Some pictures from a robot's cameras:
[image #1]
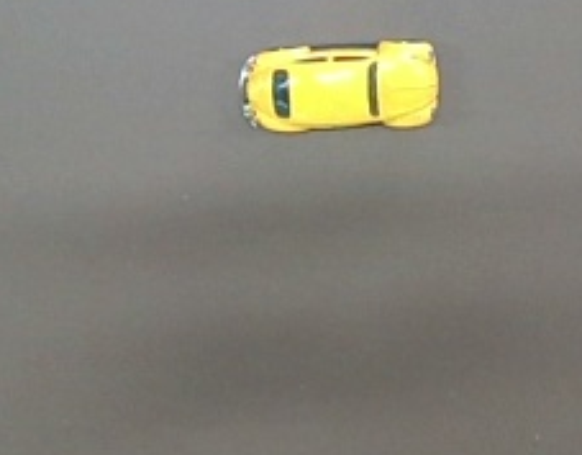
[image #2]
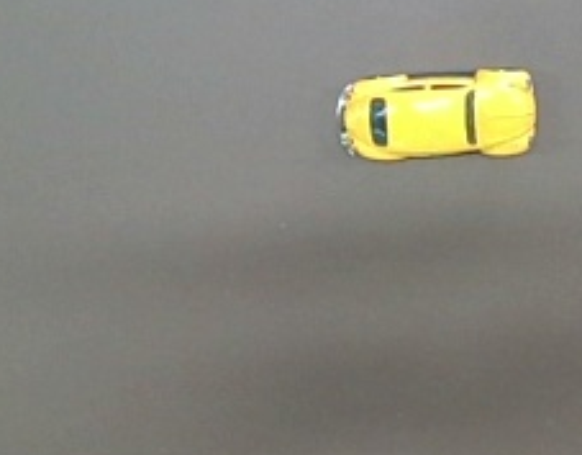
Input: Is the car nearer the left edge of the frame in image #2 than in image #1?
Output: no
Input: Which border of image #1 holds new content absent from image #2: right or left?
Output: right
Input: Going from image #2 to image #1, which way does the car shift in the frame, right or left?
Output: left
